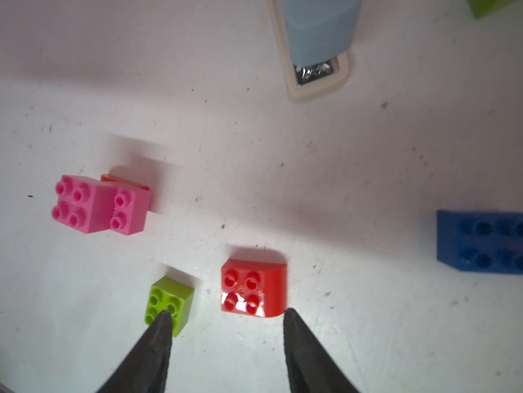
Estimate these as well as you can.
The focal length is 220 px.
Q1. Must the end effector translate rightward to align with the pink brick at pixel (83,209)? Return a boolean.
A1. false

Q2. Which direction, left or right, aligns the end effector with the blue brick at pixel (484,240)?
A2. right

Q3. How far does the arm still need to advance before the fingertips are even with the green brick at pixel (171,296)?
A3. 6.2 centimeters

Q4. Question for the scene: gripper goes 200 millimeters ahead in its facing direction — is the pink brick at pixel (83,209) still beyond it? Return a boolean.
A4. false

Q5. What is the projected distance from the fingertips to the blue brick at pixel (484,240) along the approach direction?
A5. 3.7 centimeters

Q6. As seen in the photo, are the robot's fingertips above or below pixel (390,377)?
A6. above

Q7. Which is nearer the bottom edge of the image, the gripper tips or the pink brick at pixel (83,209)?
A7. the gripper tips

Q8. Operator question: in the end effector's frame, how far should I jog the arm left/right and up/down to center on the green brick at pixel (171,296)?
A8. 4.9 centimeters to the left / 5.9 centimeters down

